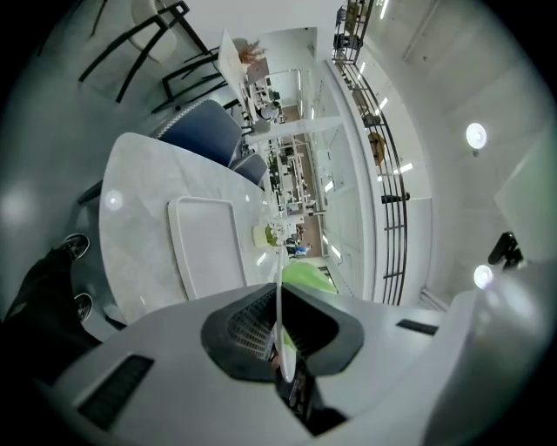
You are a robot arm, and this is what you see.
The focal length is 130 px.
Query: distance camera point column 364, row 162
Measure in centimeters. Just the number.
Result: 241.5
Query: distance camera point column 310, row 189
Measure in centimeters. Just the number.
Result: 318.7
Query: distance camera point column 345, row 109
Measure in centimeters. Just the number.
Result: 233.2
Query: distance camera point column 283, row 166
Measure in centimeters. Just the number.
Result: 296.0
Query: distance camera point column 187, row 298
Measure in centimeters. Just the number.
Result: 24.7
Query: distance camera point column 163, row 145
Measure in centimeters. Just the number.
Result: 22.6
